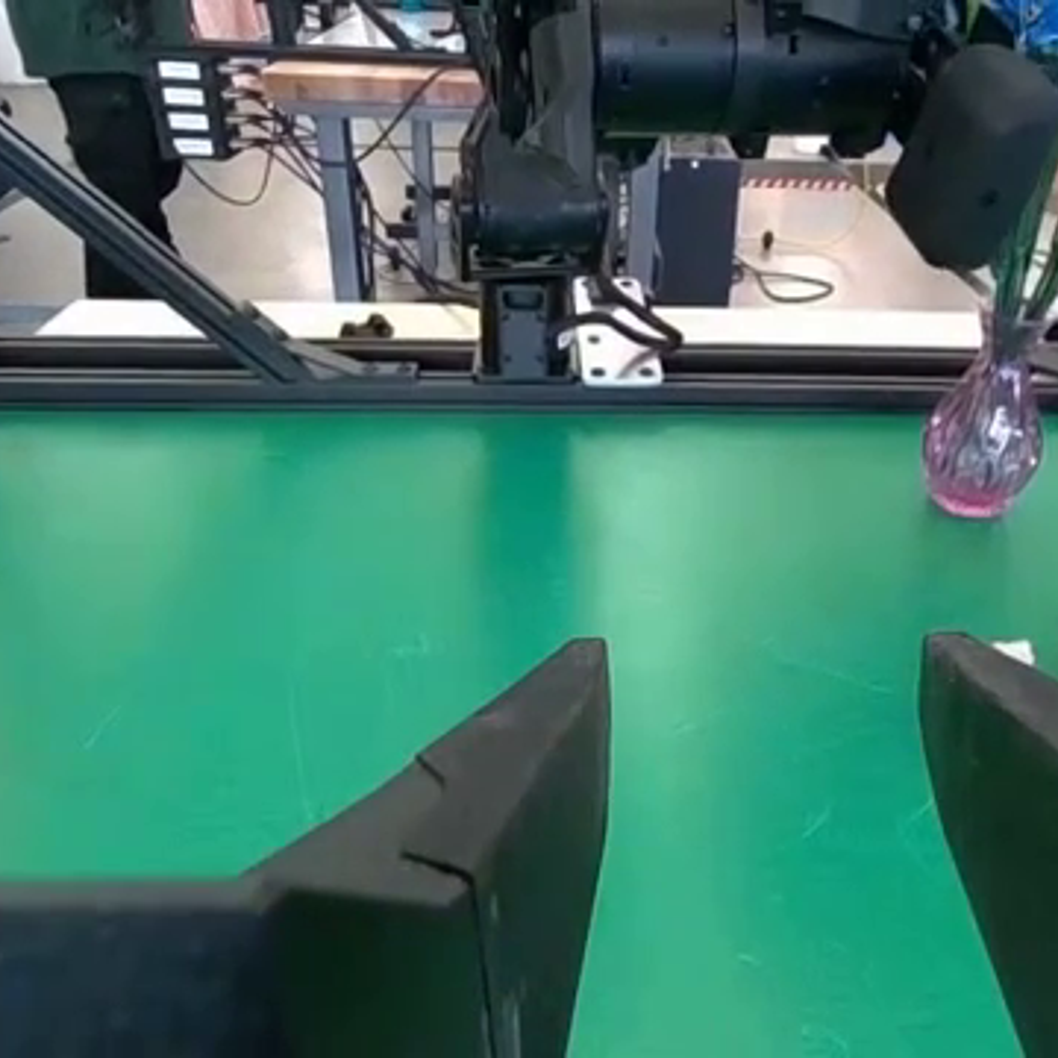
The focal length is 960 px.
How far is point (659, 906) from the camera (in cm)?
30.6
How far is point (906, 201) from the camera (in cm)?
32.5
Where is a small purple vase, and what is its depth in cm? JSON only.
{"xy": [985, 439], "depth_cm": 49.6}
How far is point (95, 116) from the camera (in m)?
1.82
